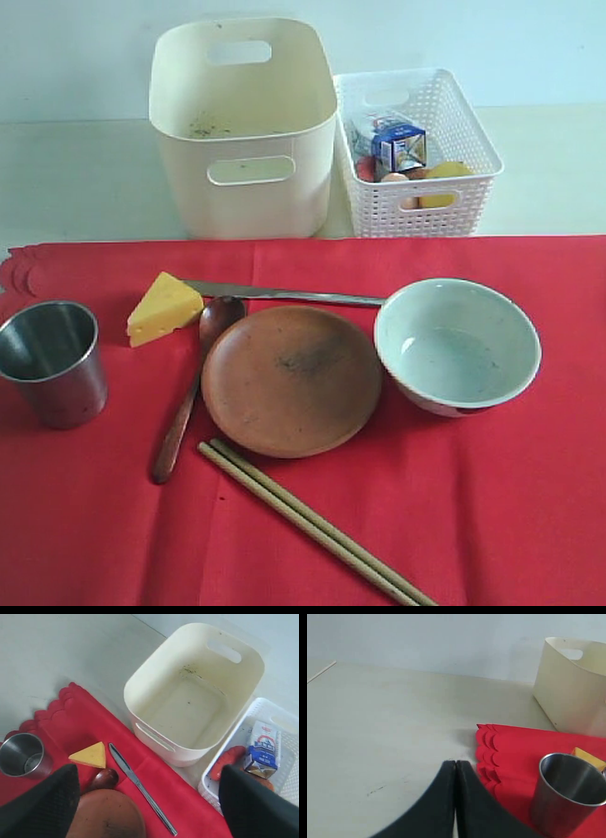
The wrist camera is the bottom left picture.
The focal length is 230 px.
Measured from the fingertips, the white lattice basket at <280, 721> is 41.8 centimetres away.
